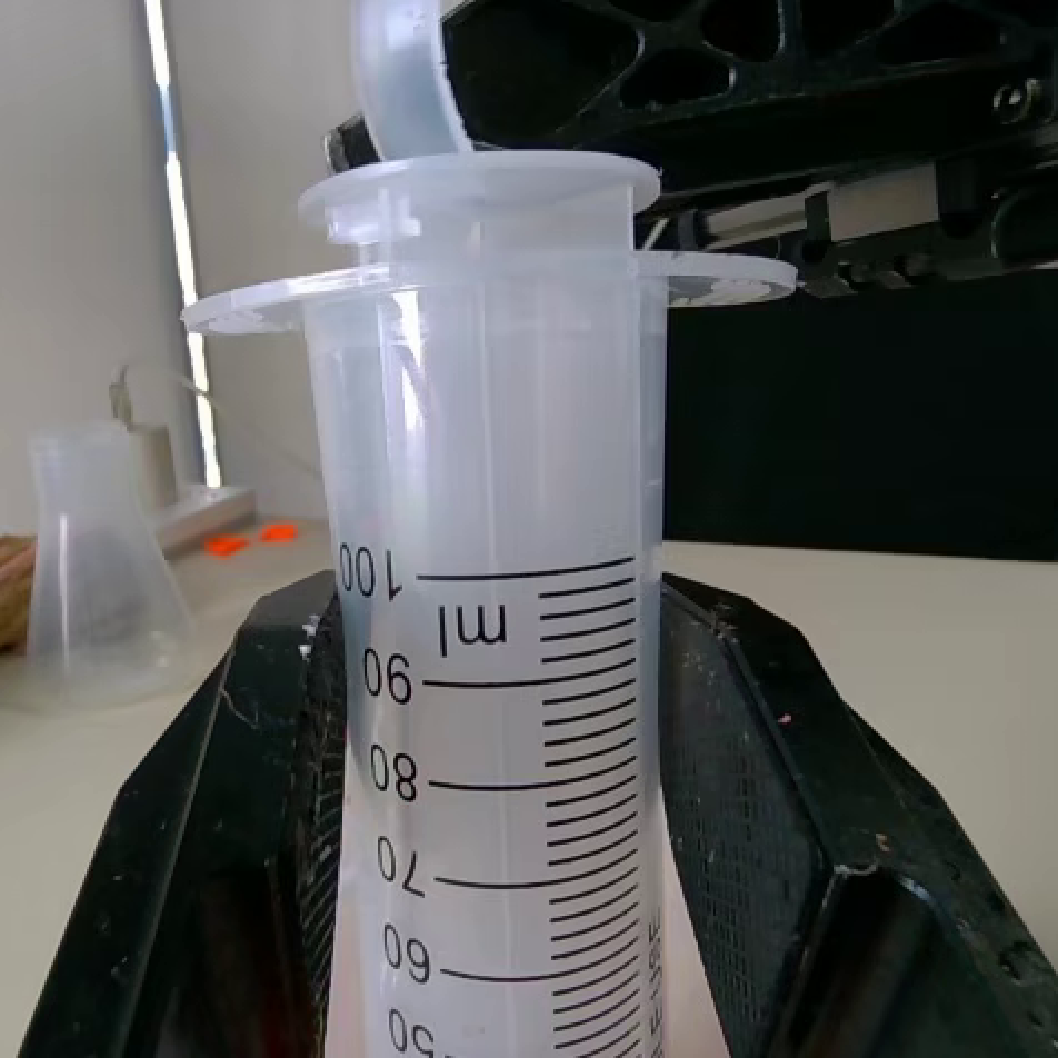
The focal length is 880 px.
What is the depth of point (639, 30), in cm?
8.1
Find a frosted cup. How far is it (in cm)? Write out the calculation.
Position in the image: (114, 570)
Edges: (36, 564), (165, 564)
Size in pixels = 165 - 36 = 129 px
Real size: about 6.2 cm
Distance from the camera = focal length * real size / size in pixels = 880 * 6.2 / 129 = 42.3 cm
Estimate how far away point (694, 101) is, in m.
0.084
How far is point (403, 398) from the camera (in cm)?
8.2
